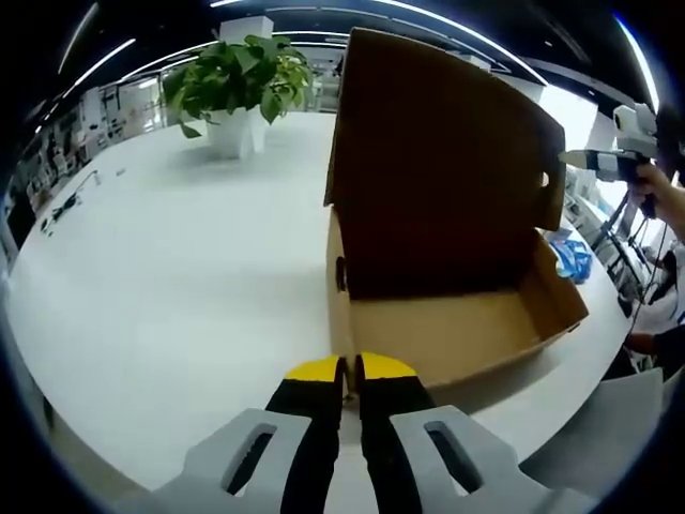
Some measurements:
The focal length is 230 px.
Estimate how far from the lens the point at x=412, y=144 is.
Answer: The point at x=412, y=144 lies at roughly 17.1 centimeters from the camera.
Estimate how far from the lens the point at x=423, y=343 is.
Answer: The point at x=423, y=343 lies at roughly 20.0 centimeters from the camera.
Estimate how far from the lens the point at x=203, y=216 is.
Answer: The point at x=203, y=216 lies at roughly 29.8 centimeters from the camera.
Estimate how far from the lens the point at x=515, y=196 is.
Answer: The point at x=515, y=196 lies at roughly 20.3 centimeters from the camera.
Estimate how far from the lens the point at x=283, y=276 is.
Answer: The point at x=283, y=276 lies at roughly 24.6 centimeters from the camera.
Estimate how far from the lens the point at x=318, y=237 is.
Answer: The point at x=318, y=237 lies at roughly 29.9 centimeters from the camera.
